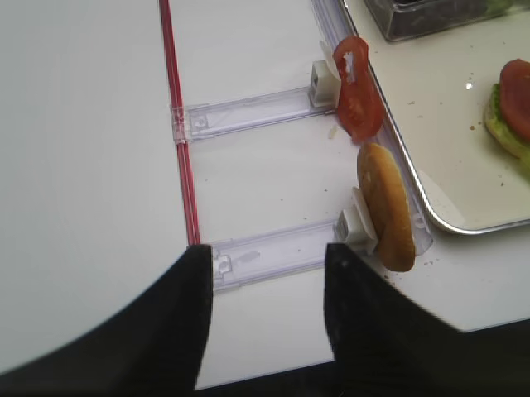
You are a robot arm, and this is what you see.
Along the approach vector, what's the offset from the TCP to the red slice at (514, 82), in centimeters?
Along the tool axis, the red slice at (514, 82) sits beyond the tool tip by 24.0 cm.

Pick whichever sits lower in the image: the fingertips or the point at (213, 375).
In the image, the point at (213, 375) appears lower than the fingertips.

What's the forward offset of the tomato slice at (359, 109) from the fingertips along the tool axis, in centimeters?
Moving straight along its axis, the tool tip reaches the level of the tomato slice at (359, 109) after 24.8 cm.

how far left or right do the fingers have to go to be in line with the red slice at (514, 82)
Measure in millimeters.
Centering the tool tip on the red slice at (514, 82) calls for a sideways translation of 207 mm to the right.

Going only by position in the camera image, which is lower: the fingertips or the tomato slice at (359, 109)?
The fingertips are lower in the camera image.

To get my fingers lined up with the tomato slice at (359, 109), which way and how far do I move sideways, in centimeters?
The lateral offset of the tomato slice at (359, 109) from the gripper fingertips is 8.3 cm to the right.

